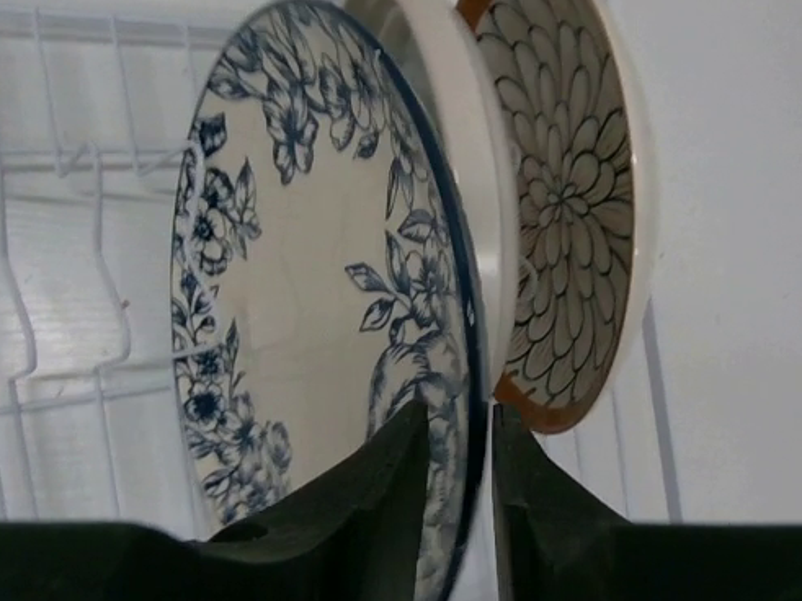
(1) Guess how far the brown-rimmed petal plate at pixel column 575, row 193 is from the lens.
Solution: 282 millimetres
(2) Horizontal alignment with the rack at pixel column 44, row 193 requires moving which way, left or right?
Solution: left
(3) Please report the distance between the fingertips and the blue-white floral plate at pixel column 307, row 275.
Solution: 96 millimetres
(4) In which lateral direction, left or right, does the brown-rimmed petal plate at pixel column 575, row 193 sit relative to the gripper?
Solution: right
